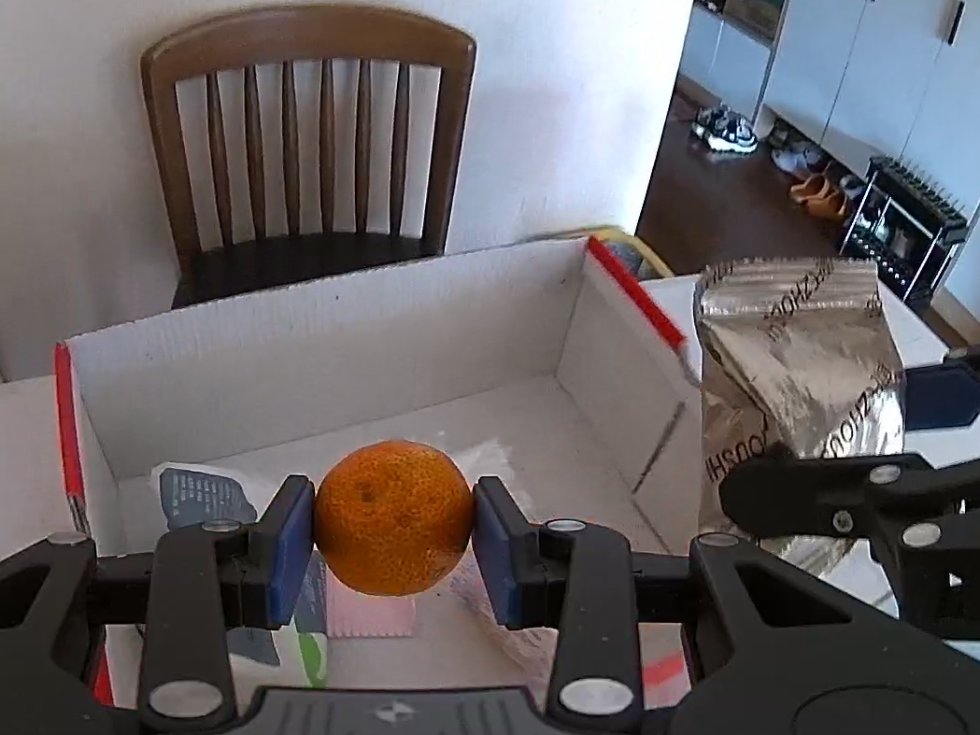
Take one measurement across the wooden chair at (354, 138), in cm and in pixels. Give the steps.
Real span ≈ 43.4 cm
Edge pixels: (157, 166), (465, 123)
Span in the image = √((465 - 157)² + (166 - 123)²) = 311 px
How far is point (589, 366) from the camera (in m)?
0.389
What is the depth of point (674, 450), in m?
0.324
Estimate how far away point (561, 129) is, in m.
1.178
